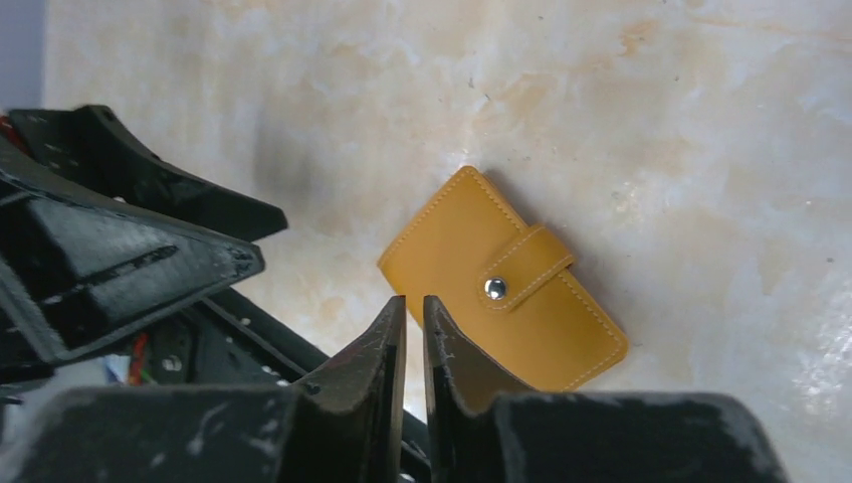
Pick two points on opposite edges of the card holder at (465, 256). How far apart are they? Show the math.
Actual size ≈ 10.5 cm
Edge pixels: (414, 219), (598, 373)
Size in the image = √((598 − 414)² + (373 − 219)²) = 240 px
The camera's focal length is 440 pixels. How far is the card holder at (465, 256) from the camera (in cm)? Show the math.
Distance from the camera = focal length × actual size / size in the image = 440 × 10.5 / 240 = 19.2 cm
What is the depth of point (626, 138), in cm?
17.5
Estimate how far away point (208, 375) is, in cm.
34.4
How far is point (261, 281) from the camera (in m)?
0.303
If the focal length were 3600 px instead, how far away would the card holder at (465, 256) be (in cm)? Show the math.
Distance from the camera = focal length × actual size / size in the image = 3600 × 10.5 / 240 = 157.5 cm
